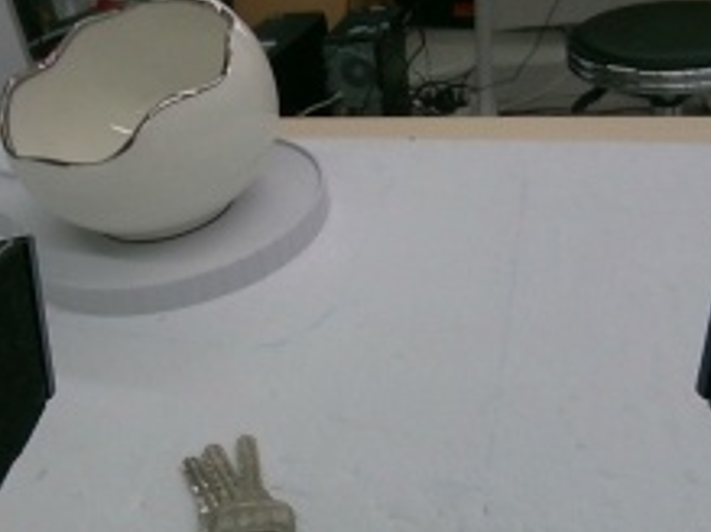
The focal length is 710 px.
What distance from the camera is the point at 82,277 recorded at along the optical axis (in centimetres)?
32.0

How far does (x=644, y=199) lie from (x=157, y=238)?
0.780 ft

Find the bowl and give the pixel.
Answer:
[141,118]

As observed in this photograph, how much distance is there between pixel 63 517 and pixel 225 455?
5.6 cm

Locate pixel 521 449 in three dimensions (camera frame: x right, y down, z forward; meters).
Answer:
(0.052, 0.059, 0.234)

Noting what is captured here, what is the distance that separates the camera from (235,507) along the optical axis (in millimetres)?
218

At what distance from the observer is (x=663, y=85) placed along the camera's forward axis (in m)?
1.009

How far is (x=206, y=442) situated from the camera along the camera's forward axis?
0.810 feet

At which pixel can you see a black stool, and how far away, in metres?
(676, 43), 1.042 metres

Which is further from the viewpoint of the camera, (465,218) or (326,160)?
(326,160)

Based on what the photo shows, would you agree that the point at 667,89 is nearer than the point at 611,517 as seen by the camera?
No

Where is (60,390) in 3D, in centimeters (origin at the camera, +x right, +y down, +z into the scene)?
(-11.9, 5.0, 27.6)

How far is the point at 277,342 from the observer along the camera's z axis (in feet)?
0.951

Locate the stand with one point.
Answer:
(180, 264)

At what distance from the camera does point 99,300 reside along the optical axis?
1.025 feet

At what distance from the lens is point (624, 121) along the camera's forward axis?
46.9cm

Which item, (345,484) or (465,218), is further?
(465,218)

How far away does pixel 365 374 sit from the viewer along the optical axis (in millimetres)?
269

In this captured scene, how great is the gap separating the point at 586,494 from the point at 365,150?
26.5 centimetres

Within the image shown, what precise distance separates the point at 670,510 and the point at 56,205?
0.263m

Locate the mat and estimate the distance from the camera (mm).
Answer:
(517, 300), 299 mm
